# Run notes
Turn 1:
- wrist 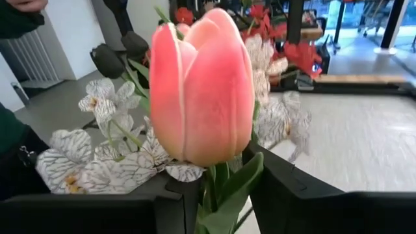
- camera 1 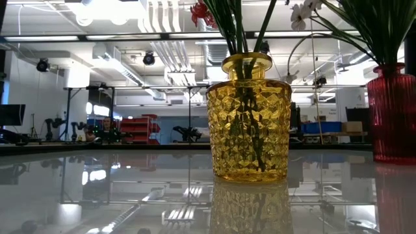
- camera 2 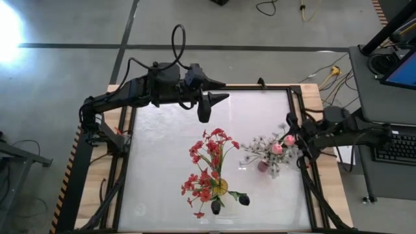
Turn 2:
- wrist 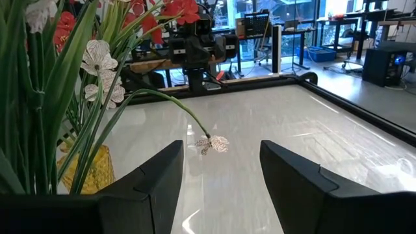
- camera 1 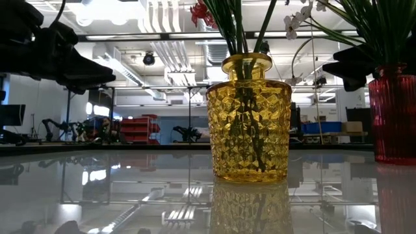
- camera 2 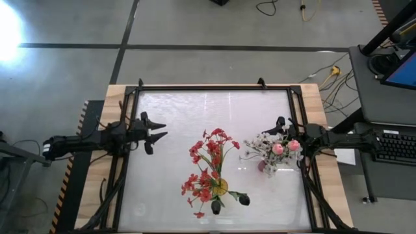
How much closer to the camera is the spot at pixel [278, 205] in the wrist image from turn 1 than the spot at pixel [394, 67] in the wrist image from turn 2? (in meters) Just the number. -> 2.767
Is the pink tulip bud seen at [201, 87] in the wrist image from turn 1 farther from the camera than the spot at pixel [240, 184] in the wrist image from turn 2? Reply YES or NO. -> NO.
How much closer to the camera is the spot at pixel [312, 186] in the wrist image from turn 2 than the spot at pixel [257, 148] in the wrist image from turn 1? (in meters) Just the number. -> 0.031
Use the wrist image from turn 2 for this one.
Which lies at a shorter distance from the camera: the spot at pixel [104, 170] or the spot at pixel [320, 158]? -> spot at pixel [104, 170]
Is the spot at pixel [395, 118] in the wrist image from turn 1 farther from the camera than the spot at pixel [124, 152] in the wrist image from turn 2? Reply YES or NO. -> YES.
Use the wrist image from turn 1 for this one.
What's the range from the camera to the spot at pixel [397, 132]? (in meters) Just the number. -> 0.542
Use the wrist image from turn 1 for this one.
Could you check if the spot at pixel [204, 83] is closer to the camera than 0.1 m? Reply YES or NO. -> YES.
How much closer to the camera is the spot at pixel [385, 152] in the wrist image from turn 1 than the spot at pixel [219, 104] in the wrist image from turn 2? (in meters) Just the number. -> 0.191
